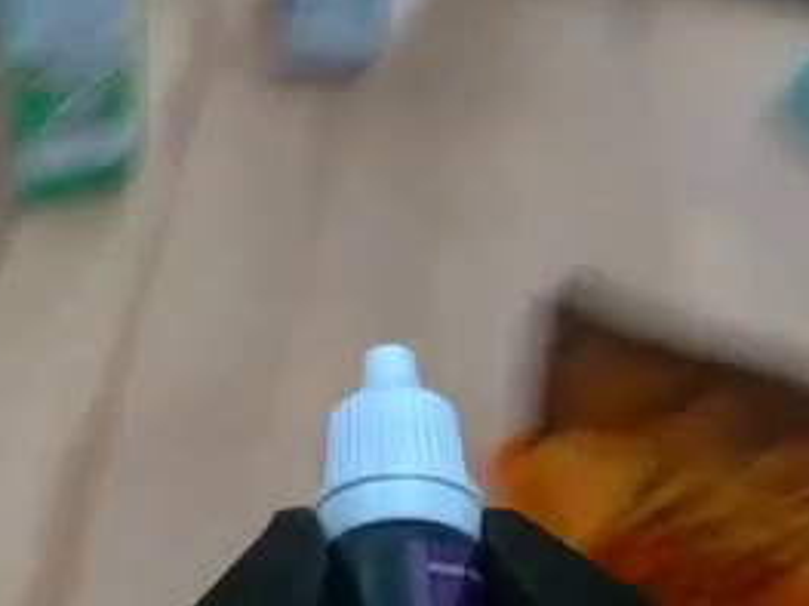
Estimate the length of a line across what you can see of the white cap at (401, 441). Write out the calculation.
Physical size ≈ 1.5 cm
Endpoints: (327, 441), (462, 441)
Apparent size = 462 − 327 = 135 px
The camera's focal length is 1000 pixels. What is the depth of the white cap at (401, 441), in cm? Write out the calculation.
Depth = focal length × physical size ÷ apparent size = 1000 × 1.5 ÷ 135 = 11.1 cm
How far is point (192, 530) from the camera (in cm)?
26.4
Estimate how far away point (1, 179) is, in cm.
34.6
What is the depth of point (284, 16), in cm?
39.5
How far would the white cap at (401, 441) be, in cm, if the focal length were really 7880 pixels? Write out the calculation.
Depth = focal length × physical size ÷ apparent size = 7880 × 1.5 ÷ 135 = 87.6 cm
